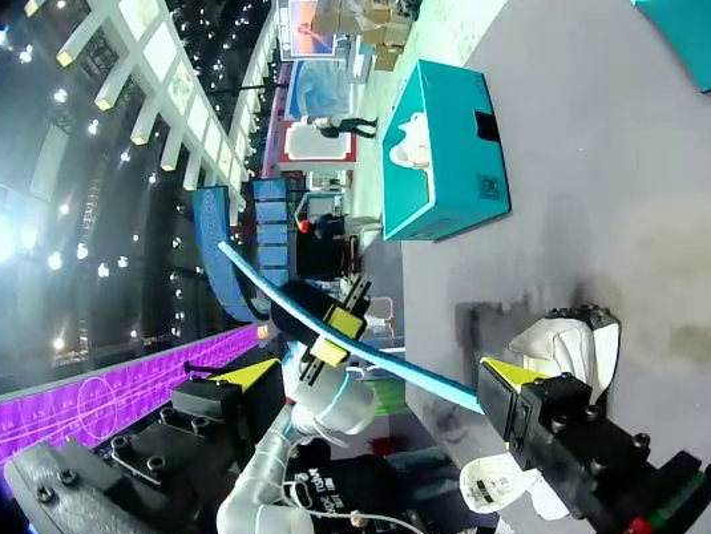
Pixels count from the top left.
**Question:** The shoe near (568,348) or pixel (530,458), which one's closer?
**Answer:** Pixel (530,458) sits closer.

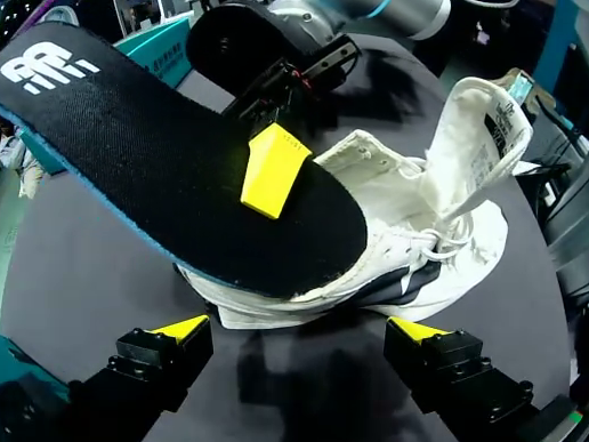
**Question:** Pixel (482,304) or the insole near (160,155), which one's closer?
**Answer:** The insole near (160,155) sits closer.

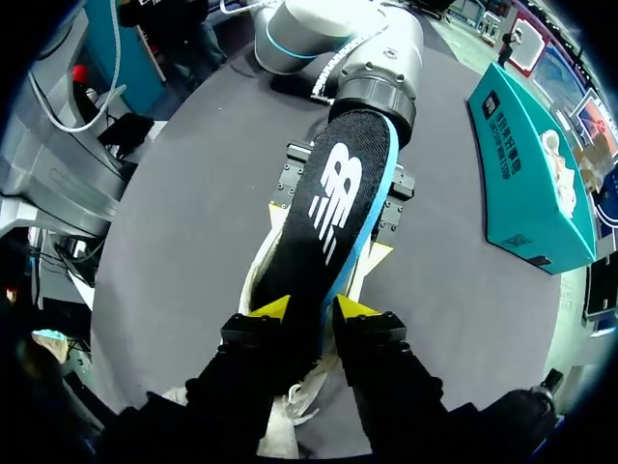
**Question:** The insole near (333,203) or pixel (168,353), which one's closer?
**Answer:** The insole near (333,203) sits closer.

